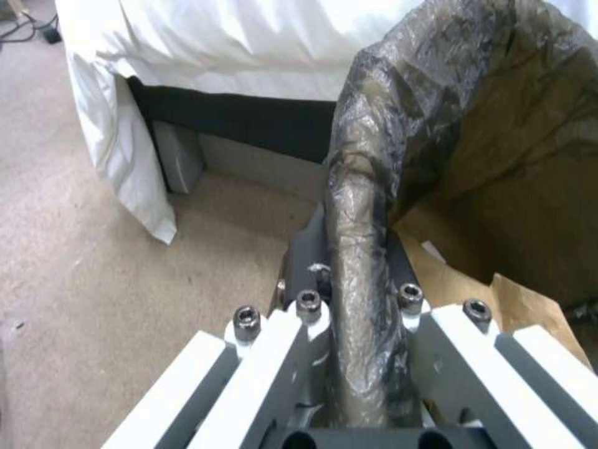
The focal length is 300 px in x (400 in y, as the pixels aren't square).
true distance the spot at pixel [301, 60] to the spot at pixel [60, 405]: 0.549 m
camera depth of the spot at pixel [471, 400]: 0.076 m
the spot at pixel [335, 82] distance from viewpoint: 0.409 m
